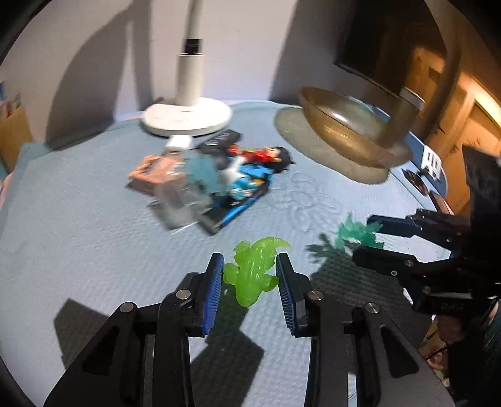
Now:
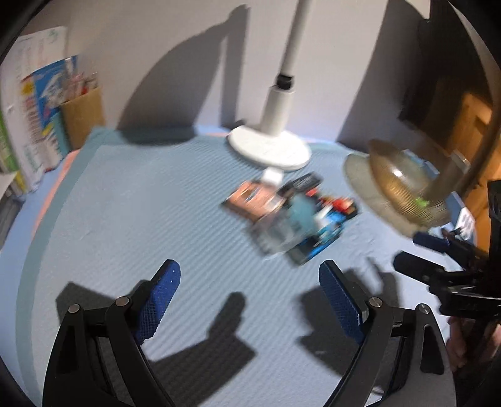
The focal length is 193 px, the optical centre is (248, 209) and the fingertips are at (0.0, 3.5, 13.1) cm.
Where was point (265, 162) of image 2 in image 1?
[180, 132]
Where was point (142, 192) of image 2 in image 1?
[59, 192]
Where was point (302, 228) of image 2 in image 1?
[206, 188]
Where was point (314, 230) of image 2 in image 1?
[222, 189]
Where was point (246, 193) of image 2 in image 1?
[149, 166]
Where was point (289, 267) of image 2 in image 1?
[202, 239]
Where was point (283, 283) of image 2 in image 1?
[196, 259]
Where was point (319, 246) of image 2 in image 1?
[236, 208]
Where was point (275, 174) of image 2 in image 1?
[182, 140]
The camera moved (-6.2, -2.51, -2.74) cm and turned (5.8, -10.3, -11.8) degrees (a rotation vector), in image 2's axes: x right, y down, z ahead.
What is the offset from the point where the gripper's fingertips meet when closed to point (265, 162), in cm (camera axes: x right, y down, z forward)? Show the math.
Match in image 1: (180, 132)
Lens distortion: too large to triangulate
Depth by eye ≈ 30.1 cm
Right of the camera ≈ 2.8 cm
Down from the camera ≈ -7.5 cm
From the fingertips = (right, down, depth) − fingertips = (2.8, -7.5, 30.1) − (0.0, 3.5, 13.1) = (2.8, -11.0, 17.0) cm
Would the fingertips close on that exact spot? no
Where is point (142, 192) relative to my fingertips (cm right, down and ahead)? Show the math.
Match in image 1: (59, 192)
Lens distortion: too large to triangulate
Depth by eye ≈ 22.6 cm
Right of the camera ≈ -13.9 cm
Down from the camera ≈ -2.2 cm
From the fingertips = (right, down, depth) − fingertips = (-13.9, -2.2, 22.6) − (0.0, 3.5, 13.1) = (-13.9, -5.7, 9.5) cm
Would the fingertips close on that exact spot? no
